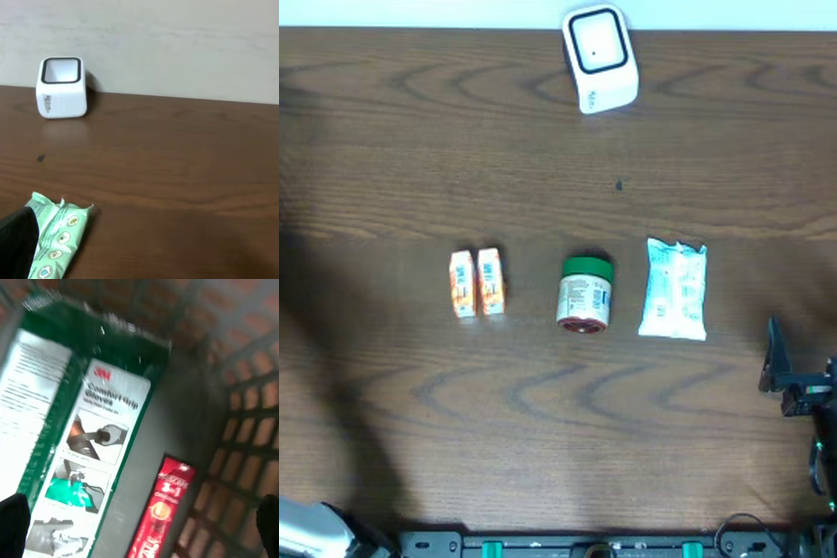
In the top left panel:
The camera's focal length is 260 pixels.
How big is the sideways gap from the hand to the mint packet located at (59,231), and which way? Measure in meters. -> 0.11 left
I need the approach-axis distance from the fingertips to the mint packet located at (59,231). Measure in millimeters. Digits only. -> 122
